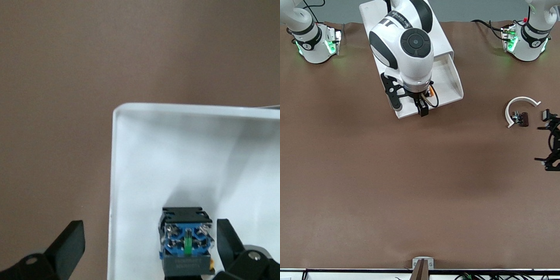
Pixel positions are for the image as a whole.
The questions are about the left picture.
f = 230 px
What planar move lines the claw up with the pulled-out drawer at pixel <152, 152>, no forward motion in centimeters? Just the number. Use signs: + is right and up.
Answer:
(0.2, 5.1)
What is the Euclidean distance from the gripper fingertips to the button at pixel <186, 248> in centimeters? Just the number.
Answer:
3.0
In the direction the gripper is pointing, how far off is the pulled-out drawer at pixel <152, 152> in centimeters? Just the number.
Answer:
0.8
